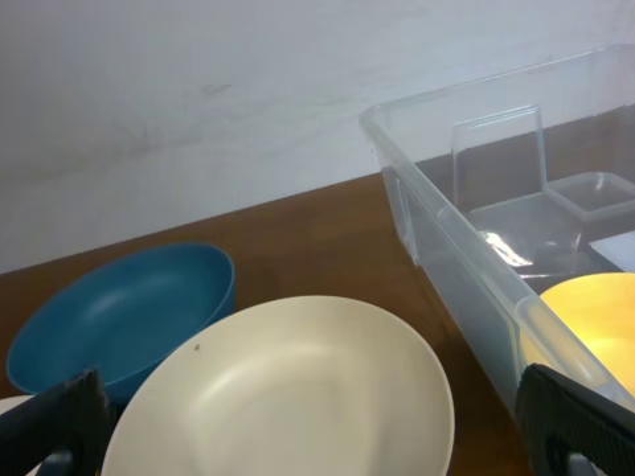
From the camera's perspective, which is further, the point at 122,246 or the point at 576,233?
the point at 122,246

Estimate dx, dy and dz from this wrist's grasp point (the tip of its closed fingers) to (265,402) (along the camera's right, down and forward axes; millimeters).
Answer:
(-37, 86, 216)

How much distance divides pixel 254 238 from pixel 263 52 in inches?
9.09

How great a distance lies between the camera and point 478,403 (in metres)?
0.277

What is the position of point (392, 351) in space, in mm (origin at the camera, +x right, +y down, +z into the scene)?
(49, 75, 285)

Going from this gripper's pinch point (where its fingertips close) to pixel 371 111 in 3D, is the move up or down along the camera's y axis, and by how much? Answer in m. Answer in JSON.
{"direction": "up", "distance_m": 0.152}

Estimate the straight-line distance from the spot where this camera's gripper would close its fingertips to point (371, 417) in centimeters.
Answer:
20.7

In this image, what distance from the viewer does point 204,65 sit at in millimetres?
527

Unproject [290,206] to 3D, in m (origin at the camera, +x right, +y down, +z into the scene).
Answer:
(-0.038, -0.043, 0.594)

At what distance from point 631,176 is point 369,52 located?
328 millimetres

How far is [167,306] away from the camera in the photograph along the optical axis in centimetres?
45.0

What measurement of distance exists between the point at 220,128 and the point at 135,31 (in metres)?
0.146

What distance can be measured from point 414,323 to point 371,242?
13.7cm

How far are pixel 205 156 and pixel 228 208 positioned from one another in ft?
0.265

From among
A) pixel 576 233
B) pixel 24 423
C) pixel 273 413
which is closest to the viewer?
pixel 24 423

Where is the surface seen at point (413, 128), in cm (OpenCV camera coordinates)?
(9.5, -10.8, 42.6)

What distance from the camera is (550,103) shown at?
1.425ft

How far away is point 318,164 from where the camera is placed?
0.608 metres

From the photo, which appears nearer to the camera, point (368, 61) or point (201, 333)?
point (201, 333)

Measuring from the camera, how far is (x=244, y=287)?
0.451 meters

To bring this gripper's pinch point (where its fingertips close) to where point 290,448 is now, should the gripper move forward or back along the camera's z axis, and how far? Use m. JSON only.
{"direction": "forward", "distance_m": 0.182}

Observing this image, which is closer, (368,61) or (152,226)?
(368,61)

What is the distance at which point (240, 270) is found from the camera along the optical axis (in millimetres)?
482

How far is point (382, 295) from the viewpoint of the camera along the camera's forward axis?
0.391 metres

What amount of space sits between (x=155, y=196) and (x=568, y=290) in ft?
1.690

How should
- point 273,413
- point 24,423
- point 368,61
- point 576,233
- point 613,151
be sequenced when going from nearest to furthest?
point 24,423, point 273,413, point 576,233, point 613,151, point 368,61

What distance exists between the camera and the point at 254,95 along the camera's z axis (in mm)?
552
